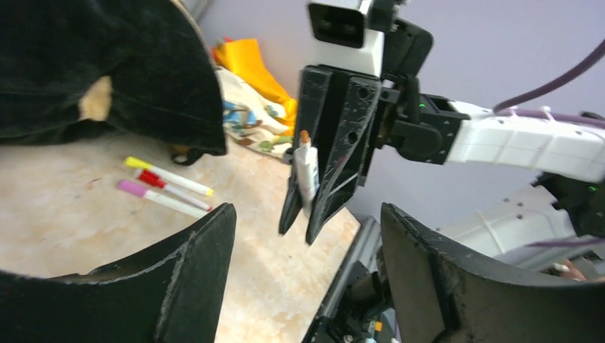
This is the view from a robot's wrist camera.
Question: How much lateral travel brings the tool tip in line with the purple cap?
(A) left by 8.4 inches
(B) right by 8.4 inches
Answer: A

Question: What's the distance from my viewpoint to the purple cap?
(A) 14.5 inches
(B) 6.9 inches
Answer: A

